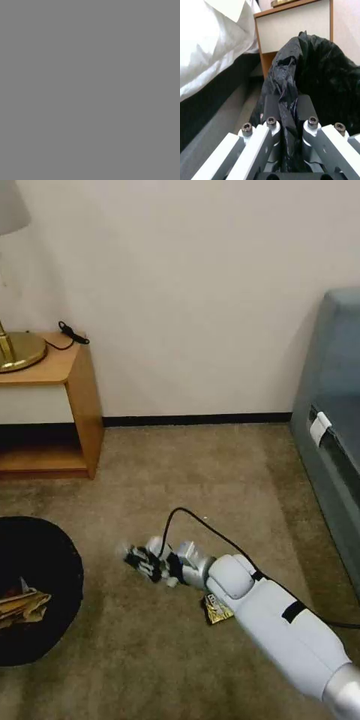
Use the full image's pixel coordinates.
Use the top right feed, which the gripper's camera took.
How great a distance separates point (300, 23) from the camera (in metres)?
0.598

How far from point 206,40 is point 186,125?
0.700 ft

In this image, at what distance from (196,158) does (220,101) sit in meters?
0.190

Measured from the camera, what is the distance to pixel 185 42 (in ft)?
1.131

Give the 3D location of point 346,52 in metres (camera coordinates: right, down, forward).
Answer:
(0.555, -0.202, 0.863)

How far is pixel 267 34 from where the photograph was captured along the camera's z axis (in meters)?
0.676

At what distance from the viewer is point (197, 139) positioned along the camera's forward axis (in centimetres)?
43.7

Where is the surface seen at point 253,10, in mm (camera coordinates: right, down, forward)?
(-108, -392, 819)

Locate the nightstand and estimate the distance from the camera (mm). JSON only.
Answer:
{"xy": [294, 28], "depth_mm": 615}

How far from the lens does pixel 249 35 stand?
23.36 inches

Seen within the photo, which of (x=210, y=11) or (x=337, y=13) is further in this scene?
(x=337, y=13)

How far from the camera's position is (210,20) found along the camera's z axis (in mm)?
429

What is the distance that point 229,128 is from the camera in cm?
65.9

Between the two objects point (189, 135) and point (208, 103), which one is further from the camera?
point (208, 103)

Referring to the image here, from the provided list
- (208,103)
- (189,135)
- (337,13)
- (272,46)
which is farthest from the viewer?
(337,13)

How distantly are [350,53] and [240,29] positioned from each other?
773 mm

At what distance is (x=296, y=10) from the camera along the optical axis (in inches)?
22.97

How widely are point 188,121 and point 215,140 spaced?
0.151 metres
